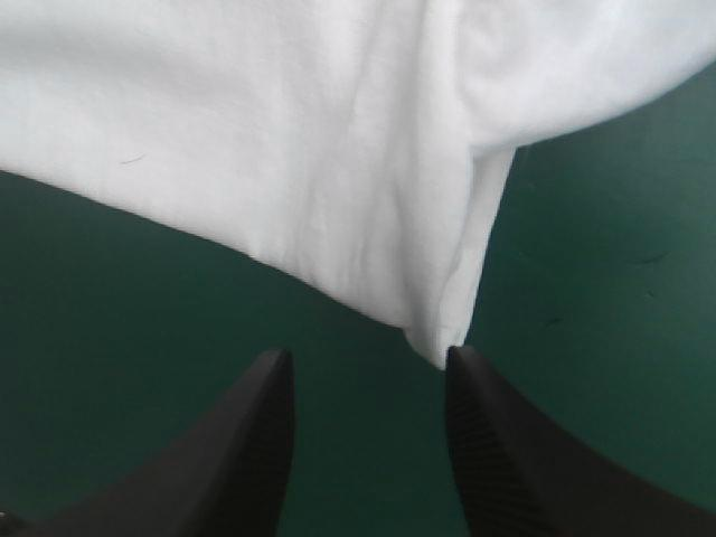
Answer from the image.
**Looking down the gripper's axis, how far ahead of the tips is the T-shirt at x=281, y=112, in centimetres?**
roughly 6.2 cm

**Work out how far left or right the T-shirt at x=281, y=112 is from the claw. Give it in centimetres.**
2.4 cm to the left

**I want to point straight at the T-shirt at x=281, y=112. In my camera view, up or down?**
up

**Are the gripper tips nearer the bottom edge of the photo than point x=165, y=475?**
no

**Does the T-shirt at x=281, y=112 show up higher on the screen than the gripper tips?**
yes

